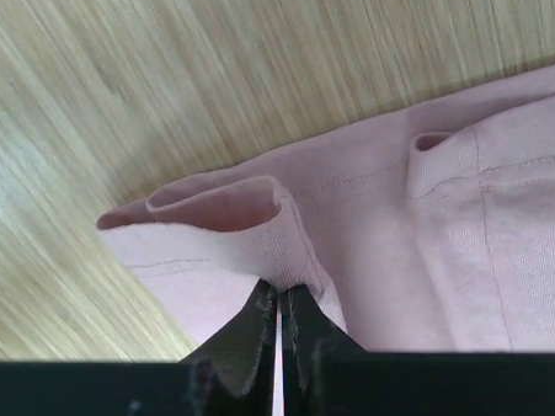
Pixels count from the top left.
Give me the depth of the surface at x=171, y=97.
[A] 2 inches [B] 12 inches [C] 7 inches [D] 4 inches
[C]
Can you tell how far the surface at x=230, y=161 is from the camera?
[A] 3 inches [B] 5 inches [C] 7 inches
[C]
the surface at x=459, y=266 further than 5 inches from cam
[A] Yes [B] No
[A]
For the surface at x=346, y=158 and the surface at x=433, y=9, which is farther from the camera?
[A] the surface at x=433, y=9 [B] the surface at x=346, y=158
[B]
